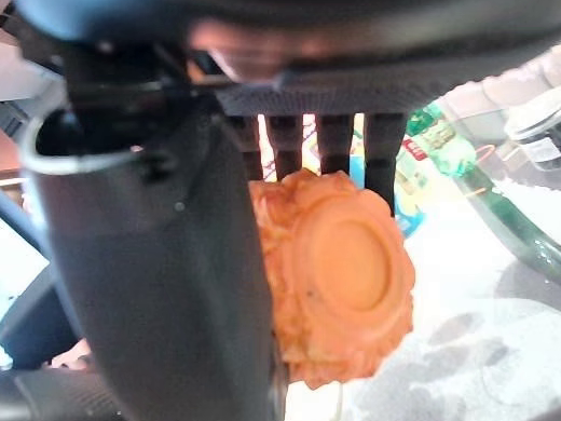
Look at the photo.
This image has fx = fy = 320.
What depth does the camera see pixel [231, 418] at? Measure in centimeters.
Maybe 6.9 centimeters.
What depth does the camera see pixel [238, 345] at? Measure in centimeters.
Maybe 6.6 centimeters.
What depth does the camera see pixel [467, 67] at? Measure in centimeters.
Maybe 5.4 centimeters.
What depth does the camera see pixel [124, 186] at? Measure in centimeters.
Maybe 4.7 centimeters.
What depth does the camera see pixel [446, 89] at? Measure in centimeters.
Maybe 6.5 centimeters.
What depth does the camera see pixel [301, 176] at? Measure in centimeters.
Maybe 10.9 centimeters.
